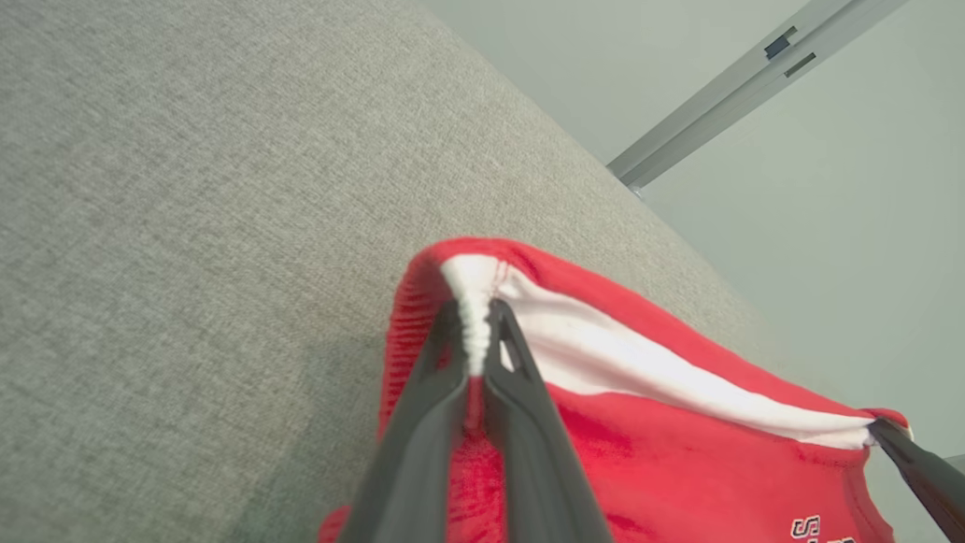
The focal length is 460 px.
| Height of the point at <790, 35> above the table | 3.9 inches |
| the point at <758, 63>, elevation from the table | 2.3 inches |
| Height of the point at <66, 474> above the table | 0.0 inches |
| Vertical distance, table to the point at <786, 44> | 3.5 inches |
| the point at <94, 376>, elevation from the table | 0.0 inches |
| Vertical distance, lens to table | 4.7 inches |
